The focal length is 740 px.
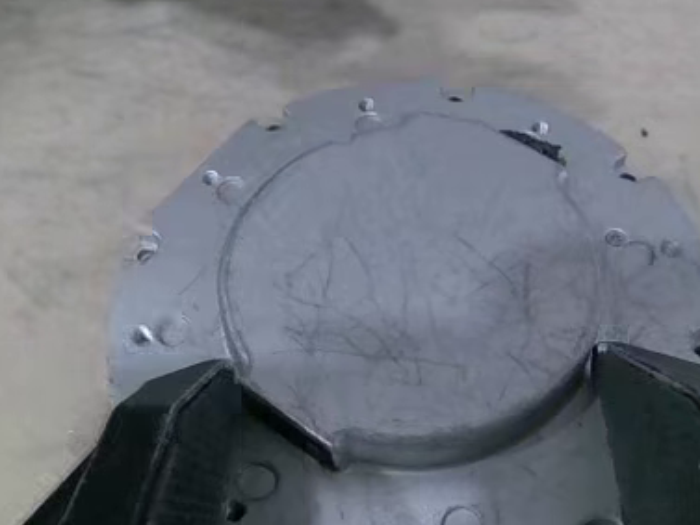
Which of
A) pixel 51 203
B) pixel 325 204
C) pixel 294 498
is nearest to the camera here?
pixel 294 498

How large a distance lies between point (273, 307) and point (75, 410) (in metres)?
0.075

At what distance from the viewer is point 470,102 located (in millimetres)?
140

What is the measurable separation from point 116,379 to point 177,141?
0.385 ft

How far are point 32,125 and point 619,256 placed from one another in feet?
0.593

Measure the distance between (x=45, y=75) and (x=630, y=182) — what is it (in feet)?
0.621

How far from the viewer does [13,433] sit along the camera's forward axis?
6.21 inches

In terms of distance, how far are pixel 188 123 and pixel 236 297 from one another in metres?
0.119

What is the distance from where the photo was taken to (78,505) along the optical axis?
0.215 ft

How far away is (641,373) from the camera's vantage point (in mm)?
89

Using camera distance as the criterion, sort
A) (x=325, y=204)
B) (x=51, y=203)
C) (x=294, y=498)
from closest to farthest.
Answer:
1. (x=294, y=498)
2. (x=325, y=204)
3. (x=51, y=203)

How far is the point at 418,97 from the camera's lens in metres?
0.141

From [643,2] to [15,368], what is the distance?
21.0 centimetres

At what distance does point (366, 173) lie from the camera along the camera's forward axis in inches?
4.89

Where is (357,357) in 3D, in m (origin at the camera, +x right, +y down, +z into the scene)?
(0.001, 0.013, 0.103)

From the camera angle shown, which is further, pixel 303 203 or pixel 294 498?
pixel 303 203

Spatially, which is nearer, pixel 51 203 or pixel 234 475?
pixel 234 475

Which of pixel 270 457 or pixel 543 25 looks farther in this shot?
pixel 543 25

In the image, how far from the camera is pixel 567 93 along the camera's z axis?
212 mm

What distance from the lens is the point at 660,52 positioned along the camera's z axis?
0.219 m

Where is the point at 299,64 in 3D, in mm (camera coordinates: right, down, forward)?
(-15, -61, 231)

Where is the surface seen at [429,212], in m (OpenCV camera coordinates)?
(0.013, -0.008, 0.119)

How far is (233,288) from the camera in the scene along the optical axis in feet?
0.373
